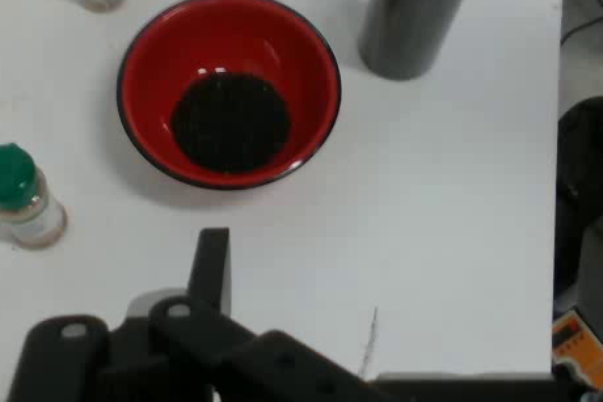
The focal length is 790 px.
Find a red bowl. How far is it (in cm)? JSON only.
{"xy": [248, 28], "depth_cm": 59.1}
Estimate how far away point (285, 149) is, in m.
0.580
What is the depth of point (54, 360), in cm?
12.2
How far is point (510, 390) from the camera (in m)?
0.117
